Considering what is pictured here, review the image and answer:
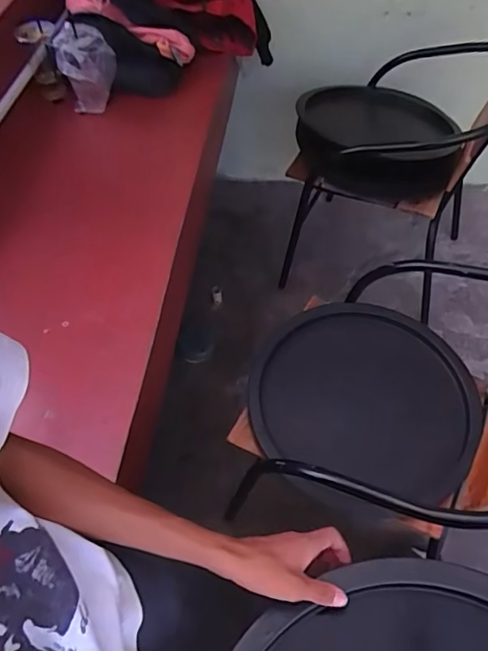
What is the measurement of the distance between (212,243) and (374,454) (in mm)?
1205

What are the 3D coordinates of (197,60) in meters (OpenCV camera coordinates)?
(-0.125, -0.707, 1.382)

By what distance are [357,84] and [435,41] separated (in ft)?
0.88

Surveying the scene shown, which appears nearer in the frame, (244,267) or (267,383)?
(267,383)

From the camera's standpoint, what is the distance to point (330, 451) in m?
0.94

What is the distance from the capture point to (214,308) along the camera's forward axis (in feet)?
5.89

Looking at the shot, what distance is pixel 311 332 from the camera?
1.09 m

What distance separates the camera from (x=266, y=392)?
1000mm

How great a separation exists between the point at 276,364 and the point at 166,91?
0.77 meters

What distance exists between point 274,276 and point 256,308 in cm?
14.1

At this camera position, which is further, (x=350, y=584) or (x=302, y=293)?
(x=302, y=293)

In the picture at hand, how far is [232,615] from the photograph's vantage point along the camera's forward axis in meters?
0.69

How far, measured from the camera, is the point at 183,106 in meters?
1.16

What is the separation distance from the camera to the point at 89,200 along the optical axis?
3.881 ft

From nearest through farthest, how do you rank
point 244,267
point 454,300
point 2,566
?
point 2,566, point 454,300, point 244,267

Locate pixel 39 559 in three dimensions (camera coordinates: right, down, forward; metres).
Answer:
(-0.169, 0.193, 0.421)

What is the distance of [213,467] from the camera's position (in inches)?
59.01

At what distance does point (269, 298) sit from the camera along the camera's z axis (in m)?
1.81

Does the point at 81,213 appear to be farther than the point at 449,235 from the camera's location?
No

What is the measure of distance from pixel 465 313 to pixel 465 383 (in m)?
0.70

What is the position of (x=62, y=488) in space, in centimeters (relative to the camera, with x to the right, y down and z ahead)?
(-17.6, 15.8, 49.5)

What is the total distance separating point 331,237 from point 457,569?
1.61 metres

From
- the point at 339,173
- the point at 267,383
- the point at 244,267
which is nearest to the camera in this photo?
the point at 267,383
